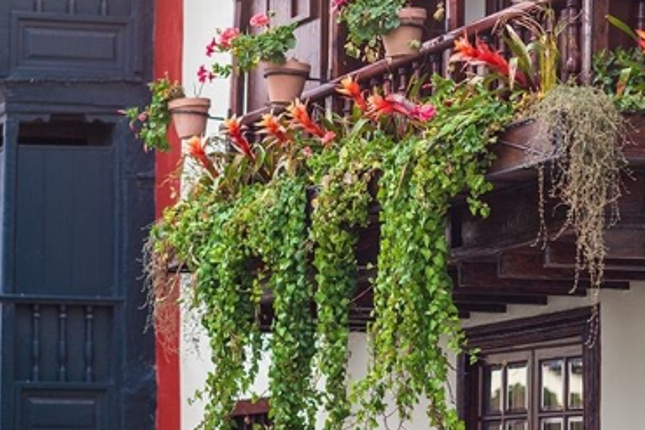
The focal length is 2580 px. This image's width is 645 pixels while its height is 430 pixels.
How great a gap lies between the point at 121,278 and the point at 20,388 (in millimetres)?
1187

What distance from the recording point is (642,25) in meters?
12.5

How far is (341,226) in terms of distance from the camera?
1398 cm

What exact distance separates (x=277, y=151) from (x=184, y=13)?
5.26m

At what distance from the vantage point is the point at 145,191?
20183 millimetres

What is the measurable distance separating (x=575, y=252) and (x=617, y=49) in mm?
1063

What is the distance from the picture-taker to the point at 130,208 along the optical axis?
66.1ft

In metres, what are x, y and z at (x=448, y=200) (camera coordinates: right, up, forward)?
(0.62, 0.07, 12.80)

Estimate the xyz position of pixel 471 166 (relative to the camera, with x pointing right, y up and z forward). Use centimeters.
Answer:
(72, 23, 1255)

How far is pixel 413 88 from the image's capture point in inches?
541

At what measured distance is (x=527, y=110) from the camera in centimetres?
1230

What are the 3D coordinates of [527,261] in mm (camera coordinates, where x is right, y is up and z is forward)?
(1045, -237, 13207)

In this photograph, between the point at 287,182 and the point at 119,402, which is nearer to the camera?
the point at 287,182

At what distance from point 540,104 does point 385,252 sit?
1.44 m

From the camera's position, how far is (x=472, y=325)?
1595 cm

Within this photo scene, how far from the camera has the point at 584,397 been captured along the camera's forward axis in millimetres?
14388

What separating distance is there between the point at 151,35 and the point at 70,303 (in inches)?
86.5

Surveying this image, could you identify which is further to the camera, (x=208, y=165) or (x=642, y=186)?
(x=208, y=165)

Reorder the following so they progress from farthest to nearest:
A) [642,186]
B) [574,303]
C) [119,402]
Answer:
[119,402] → [574,303] → [642,186]

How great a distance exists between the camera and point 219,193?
610 inches

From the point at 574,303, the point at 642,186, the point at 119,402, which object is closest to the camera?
the point at 642,186

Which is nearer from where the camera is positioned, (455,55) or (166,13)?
(455,55)

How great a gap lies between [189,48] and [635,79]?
8111mm
